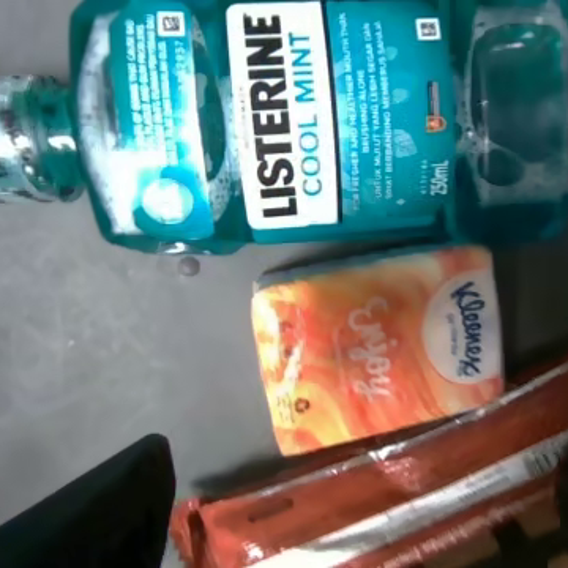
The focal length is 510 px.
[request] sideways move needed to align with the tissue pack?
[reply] That's 0.007 m to the right.
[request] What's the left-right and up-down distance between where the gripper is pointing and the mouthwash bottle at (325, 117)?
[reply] Approximately 0.008 m to the left and 0.054 m up.
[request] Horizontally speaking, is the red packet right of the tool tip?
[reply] Yes.
